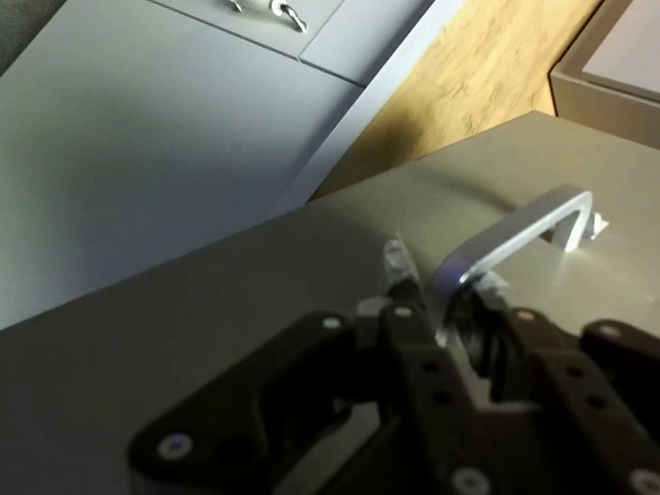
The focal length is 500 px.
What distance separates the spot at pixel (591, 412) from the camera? About 8.5 cm
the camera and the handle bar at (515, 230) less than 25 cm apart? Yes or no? Yes
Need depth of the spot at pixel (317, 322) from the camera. About 11.9 cm
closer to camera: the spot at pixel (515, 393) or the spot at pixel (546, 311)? The spot at pixel (515, 393)
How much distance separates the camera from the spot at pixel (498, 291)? About 14.4 cm
